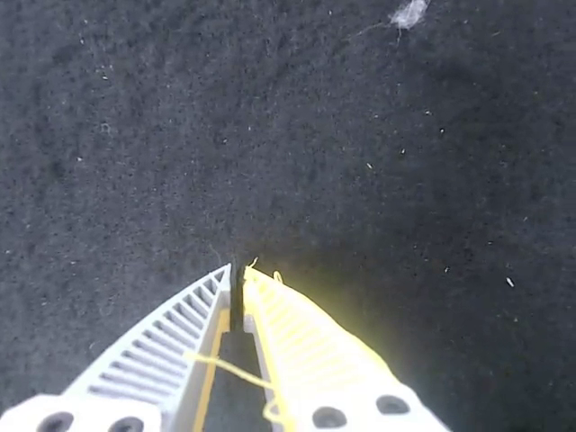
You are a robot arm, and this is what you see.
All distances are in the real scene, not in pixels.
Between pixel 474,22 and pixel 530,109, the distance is 3.6 centimeters.
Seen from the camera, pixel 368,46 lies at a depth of 14.4 centimeters.
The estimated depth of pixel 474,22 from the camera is 14.4 centimeters.
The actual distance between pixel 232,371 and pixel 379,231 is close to 6.8 centimeters.
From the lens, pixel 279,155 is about 14.1 centimeters away.
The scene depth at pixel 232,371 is 13.6 centimeters.
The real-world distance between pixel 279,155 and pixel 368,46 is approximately 5.0 centimeters.
